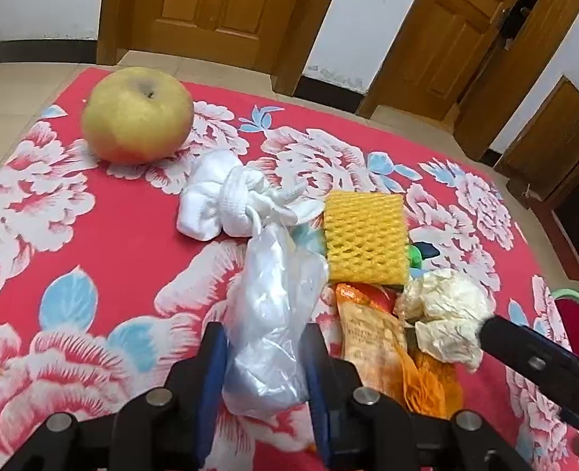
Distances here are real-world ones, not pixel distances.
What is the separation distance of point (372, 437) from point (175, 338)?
0.385 feet

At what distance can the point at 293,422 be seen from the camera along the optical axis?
5.80 inches

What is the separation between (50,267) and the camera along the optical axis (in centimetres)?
15.1

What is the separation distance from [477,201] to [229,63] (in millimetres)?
1576

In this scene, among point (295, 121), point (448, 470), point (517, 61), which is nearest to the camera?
point (448, 470)

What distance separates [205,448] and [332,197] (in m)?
0.199

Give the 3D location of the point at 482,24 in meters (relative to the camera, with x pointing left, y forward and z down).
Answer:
(-1.233, 1.575, -1.322)

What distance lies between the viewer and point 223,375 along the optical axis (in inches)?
4.05

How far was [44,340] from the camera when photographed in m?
0.127

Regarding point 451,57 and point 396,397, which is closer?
point 396,397

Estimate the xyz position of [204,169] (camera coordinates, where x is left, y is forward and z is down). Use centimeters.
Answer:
(5.0, 19.2, -3.9)

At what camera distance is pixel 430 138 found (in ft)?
6.246

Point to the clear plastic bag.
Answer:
[272, 317]

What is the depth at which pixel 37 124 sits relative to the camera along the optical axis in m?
0.213

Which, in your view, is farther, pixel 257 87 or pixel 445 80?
pixel 445 80

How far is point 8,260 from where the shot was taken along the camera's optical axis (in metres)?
0.141

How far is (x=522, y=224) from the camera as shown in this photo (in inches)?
67.86

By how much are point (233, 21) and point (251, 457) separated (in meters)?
1.753
